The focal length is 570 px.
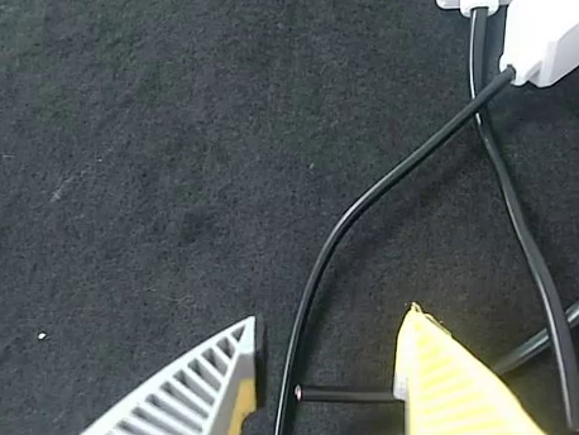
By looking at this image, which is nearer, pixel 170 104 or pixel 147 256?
pixel 147 256

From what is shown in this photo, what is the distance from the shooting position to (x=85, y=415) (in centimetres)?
17.4

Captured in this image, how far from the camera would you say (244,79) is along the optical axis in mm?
207

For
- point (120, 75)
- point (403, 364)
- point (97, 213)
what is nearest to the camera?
point (403, 364)

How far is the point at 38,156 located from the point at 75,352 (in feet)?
0.252

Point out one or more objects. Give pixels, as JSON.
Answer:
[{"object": "cords", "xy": [333, 238]}]

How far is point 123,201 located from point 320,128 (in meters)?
0.072

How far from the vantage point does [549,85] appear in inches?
7.07

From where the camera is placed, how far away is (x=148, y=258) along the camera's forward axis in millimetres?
188

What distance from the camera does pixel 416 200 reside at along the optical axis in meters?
0.176

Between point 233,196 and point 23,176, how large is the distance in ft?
0.270

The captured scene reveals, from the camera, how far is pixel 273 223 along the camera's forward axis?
0.601 feet

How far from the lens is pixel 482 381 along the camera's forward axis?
0.102 meters

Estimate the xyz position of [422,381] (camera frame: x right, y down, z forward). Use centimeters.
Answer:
(2.5, 3.0, 10.6)

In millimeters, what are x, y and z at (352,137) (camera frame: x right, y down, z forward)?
(20, -26, 189)

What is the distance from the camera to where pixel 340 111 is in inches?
7.61

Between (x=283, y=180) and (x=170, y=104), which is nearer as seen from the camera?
(x=283, y=180)

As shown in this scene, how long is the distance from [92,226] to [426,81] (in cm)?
12.3
